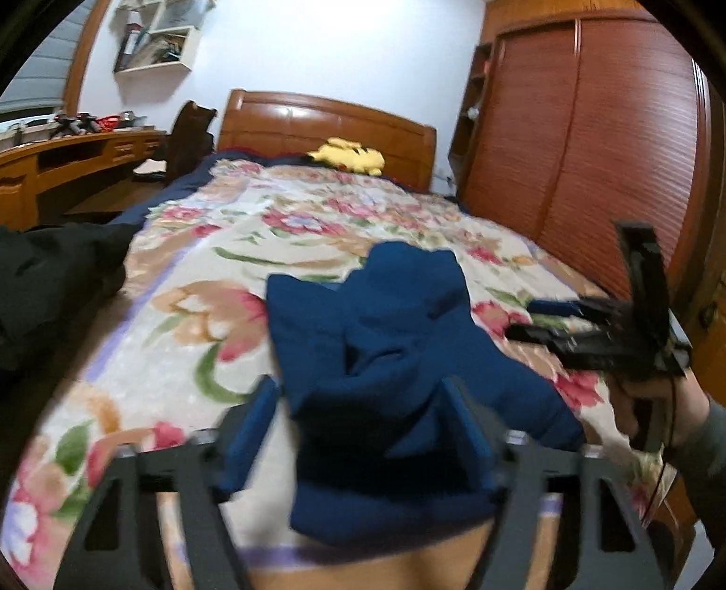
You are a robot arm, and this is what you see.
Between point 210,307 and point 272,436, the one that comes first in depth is point 272,436.
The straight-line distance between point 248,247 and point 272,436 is 13 inches.
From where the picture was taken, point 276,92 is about 52 inches away.
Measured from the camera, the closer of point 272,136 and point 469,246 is point 469,246.
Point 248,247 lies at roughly 17 inches from the camera.
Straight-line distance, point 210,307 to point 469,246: 28 inches.
